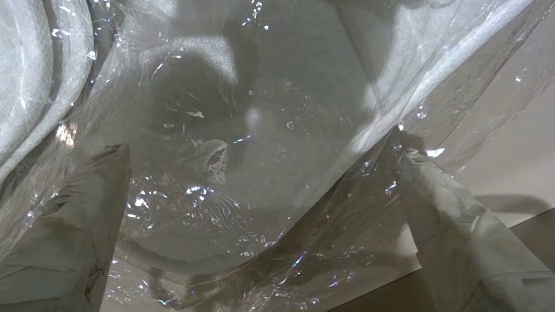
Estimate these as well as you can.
How far would I have to move to get from the spot at <151, 23> to the spot at <546, 48> in a straight line? Use cm. Number only. 12.0
Say the depth of the spot at <247, 94>. Use cm. Number only. 13.5
What's the spatial distance between the spot at <347, 130> and the spot at <211, 106>? Use cm. Number only. 4.6
